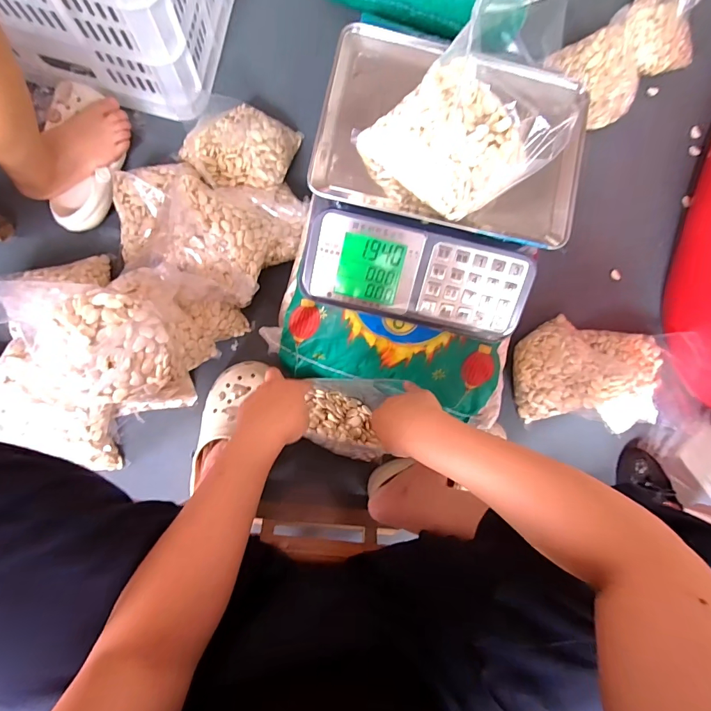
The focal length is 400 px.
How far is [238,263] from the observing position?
63.4cm

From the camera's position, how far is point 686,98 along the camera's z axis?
0.867 metres

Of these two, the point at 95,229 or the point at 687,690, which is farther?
the point at 95,229

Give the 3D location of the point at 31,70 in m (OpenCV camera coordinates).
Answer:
(-0.540, -0.475, 0.668)

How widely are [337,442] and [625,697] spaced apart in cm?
48.5

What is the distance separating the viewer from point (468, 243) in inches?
21.13

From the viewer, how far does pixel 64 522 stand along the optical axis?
0.307 meters

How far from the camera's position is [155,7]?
1.769 feet

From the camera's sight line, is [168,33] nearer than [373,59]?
No

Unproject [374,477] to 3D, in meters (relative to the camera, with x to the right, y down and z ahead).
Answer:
(0.033, 0.217, 0.710)

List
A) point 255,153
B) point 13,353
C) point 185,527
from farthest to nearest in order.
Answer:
1. point 255,153
2. point 13,353
3. point 185,527

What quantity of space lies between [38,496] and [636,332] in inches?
36.33

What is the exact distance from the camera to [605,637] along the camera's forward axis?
0.257 m

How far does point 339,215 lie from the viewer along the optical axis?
53.0cm

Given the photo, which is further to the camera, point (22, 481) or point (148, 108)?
point (148, 108)

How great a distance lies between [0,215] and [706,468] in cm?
141.0

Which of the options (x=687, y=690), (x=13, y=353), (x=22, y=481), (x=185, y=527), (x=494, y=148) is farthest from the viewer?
(x=13, y=353)

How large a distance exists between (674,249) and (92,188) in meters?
1.087

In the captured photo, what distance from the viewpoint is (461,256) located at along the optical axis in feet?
1.772

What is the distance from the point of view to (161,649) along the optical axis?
0.285m

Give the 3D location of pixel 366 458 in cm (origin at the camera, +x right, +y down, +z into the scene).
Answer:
(1.8, 18.0, 70.0)

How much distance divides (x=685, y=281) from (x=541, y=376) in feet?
1.073

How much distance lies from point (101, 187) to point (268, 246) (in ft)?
0.940
